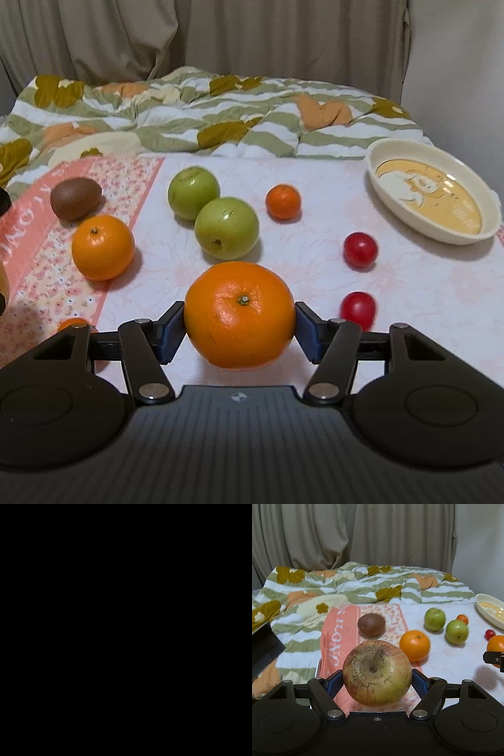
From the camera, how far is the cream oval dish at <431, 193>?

The camera is 0.320 meters from the cream oval dish at <431, 193>.

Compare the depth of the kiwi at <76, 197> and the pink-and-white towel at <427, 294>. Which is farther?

The kiwi is further away.

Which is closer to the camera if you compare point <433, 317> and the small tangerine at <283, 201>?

Point <433, 317> is closest.

